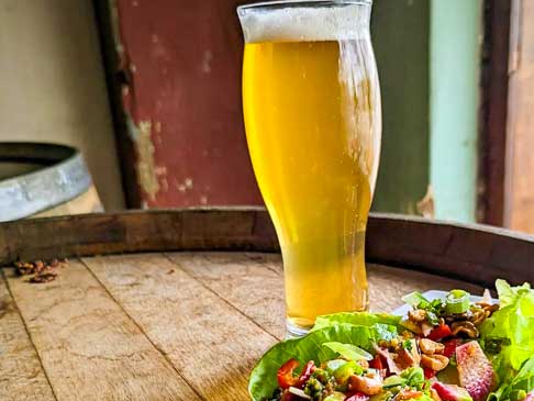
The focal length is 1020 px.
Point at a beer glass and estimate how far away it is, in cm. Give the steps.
Location: (313, 143)
Edges: (307, 1), (310, 327)
Apparent size = sqrt((310 - 307)**2 + (327 - 1)**2) = 326 px
Real size ~ 17.7 cm
Distance = focal length * real size / apparent size = 1020 * 17.7 / 326 = 55.4 cm
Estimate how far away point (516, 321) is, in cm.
50.8
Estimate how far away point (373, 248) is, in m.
0.73
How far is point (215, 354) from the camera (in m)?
0.58
